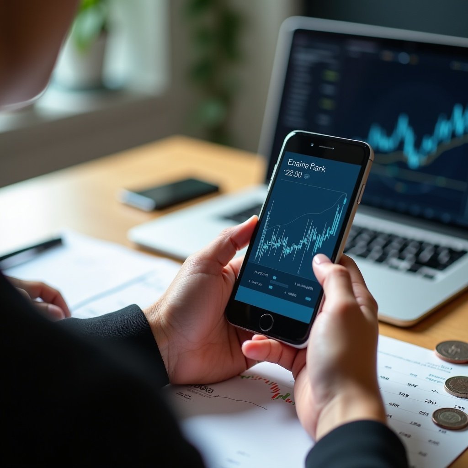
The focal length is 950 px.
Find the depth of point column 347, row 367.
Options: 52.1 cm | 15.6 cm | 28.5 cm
52.1 cm
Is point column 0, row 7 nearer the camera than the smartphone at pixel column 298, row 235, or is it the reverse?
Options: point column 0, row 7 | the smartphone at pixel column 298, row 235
point column 0, row 7
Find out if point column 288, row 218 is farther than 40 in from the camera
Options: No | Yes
No
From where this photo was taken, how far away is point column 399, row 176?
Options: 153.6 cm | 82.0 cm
82.0 cm
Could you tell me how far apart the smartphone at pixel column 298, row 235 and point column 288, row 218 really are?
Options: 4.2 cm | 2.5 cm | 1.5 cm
1.5 cm
